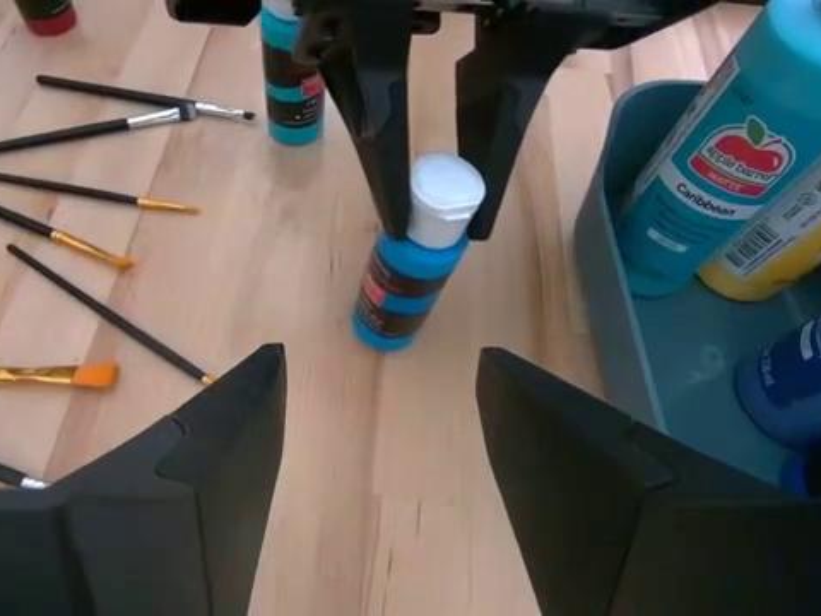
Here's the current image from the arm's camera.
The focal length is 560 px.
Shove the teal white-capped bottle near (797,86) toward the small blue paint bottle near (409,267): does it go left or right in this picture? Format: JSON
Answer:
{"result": "left"}
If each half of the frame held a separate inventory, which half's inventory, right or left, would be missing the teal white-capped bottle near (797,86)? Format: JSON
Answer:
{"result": "left"}
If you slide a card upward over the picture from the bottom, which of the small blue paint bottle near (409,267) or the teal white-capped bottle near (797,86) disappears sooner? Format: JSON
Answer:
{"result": "the small blue paint bottle"}
